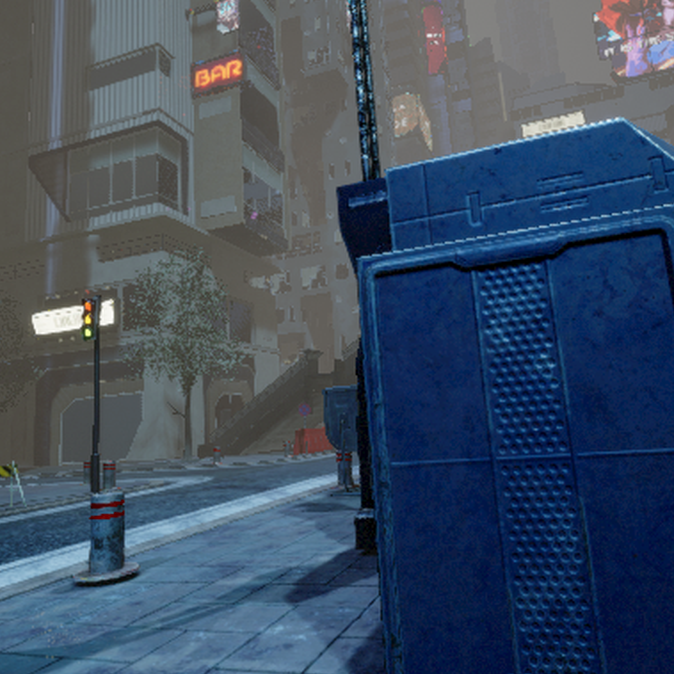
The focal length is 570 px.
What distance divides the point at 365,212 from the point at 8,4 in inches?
1641

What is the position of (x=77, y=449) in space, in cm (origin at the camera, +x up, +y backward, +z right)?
(-551, -2928, -1288)

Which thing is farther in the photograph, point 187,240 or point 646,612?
point 187,240

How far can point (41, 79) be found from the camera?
3341cm

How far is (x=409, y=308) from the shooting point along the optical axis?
2.17 metres

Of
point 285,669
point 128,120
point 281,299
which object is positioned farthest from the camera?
point 281,299

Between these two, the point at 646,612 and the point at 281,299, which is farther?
the point at 281,299

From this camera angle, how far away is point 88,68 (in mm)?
32376

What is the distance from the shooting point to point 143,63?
31.1 meters

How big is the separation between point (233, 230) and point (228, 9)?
1321 centimetres

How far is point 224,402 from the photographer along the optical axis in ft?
107

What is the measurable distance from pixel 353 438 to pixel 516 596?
19.8ft

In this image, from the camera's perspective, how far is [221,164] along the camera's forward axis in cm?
3167

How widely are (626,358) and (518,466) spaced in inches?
20.4

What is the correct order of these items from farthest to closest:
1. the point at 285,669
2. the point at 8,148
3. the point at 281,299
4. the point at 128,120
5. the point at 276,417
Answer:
the point at 281,299, the point at 8,148, the point at 128,120, the point at 276,417, the point at 285,669

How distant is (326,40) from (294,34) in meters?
5.34

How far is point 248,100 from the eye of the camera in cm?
3370

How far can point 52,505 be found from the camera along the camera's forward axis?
10.1 metres

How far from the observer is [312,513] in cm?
684

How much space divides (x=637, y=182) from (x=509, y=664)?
170 centimetres

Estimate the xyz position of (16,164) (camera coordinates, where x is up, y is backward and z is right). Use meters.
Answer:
(10.00, -33.23, -18.34)

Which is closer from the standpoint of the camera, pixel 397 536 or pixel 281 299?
pixel 397 536

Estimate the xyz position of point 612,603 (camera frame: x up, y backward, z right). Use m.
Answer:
(-0.85, -1.81, 0.88)
